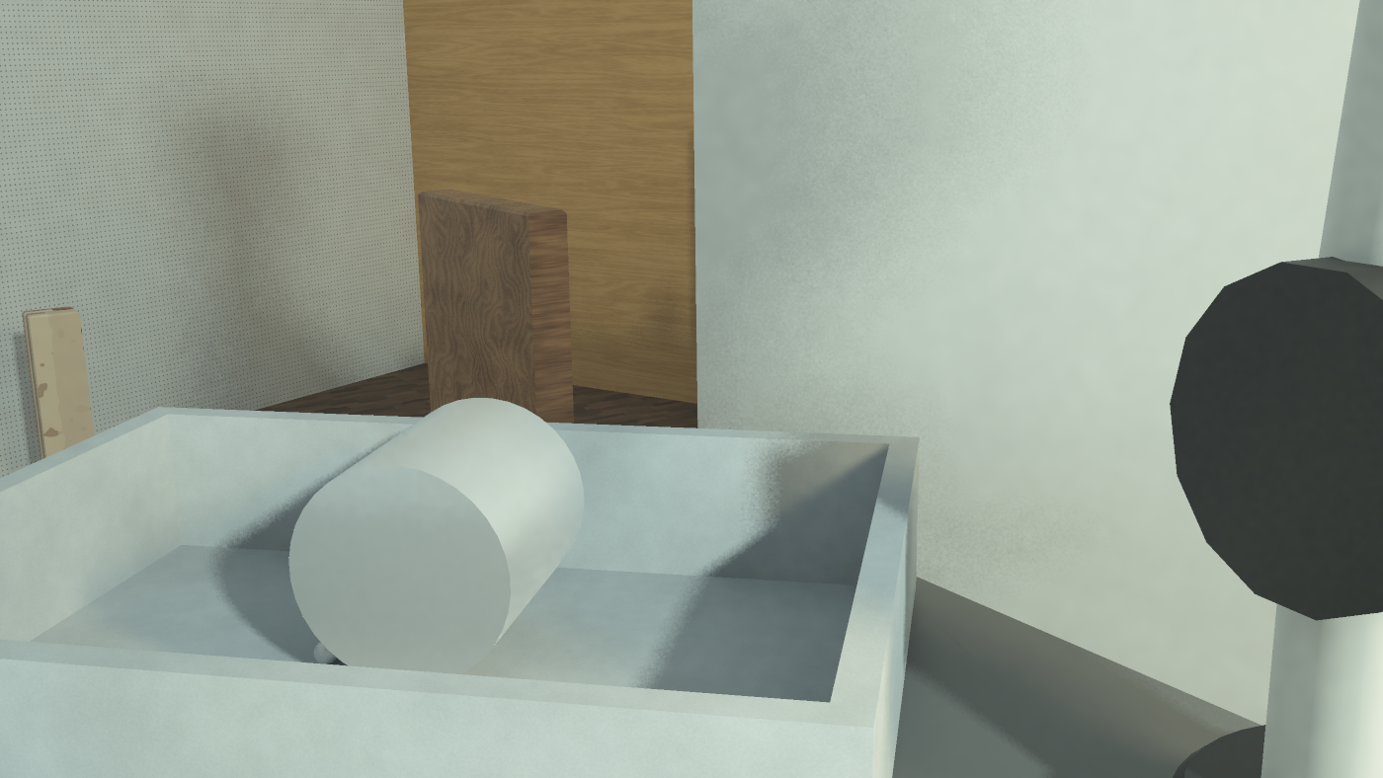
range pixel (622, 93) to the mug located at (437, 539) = 397.8 centimetres
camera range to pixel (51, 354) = 316.2 centimetres
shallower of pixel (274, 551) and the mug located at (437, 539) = The mug located at (437, 539)
